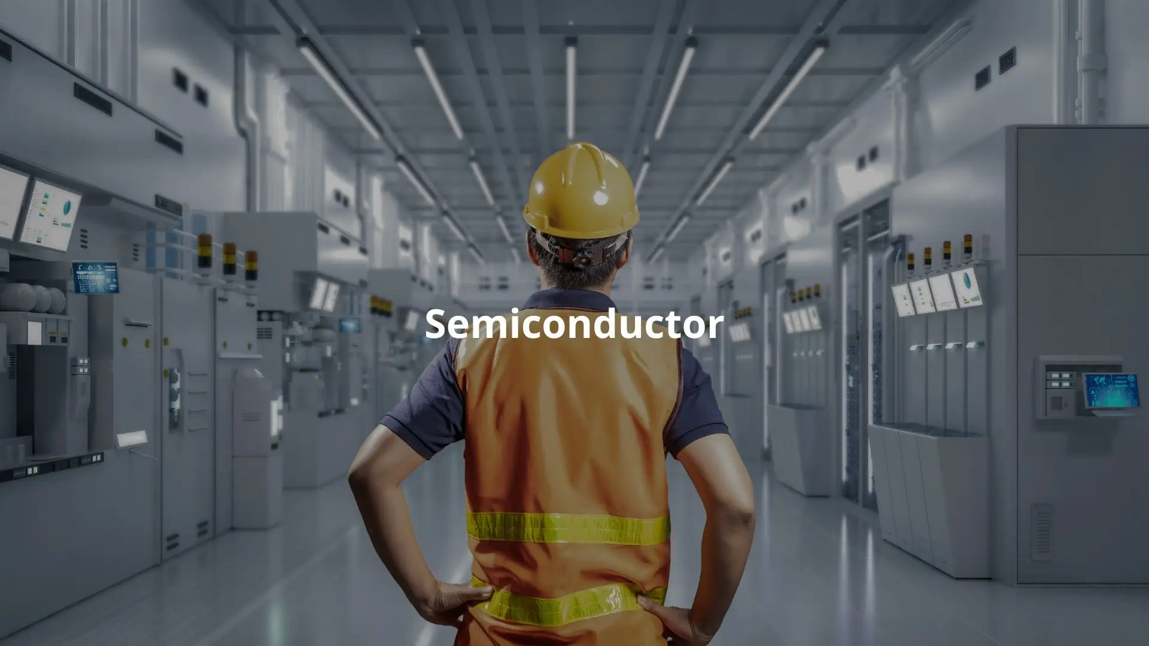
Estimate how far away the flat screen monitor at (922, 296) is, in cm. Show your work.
Edges: (917, 279), (927, 313)
Physical size ≈ 29.0 cm
Size in the image = sqrt((927 - 917)^2 + (313 - 279)^2) = 35 px
Focal length ≈ 790 px
Depth = focal length * physical size / size in the image = 790 * 29.0 / 35 = 654.6 cm
